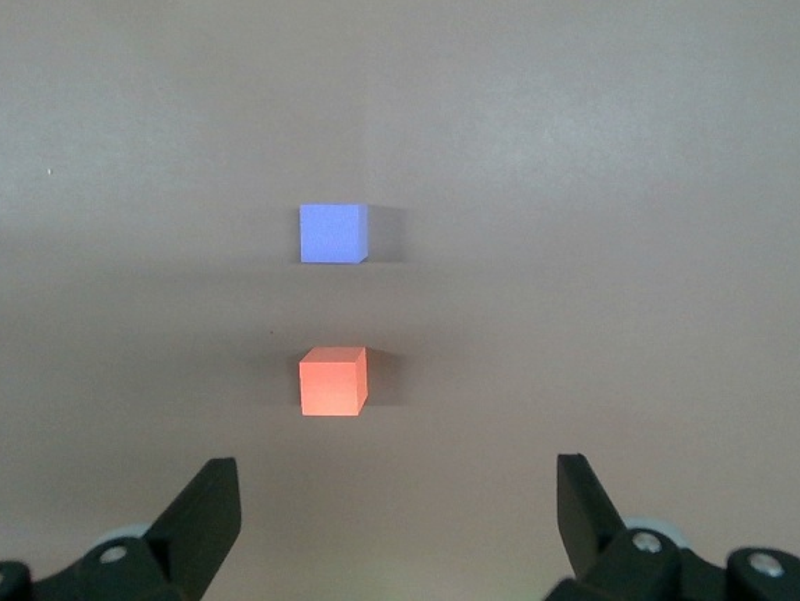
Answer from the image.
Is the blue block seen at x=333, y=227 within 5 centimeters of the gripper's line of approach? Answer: nope
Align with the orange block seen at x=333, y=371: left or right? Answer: left
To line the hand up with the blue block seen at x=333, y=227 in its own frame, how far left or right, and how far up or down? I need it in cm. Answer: left 8.8, up 5.6
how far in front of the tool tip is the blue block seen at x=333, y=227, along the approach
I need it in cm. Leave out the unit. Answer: 39.7
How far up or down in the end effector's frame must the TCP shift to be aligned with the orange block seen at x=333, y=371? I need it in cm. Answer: down 9.8
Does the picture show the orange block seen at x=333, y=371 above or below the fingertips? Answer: above
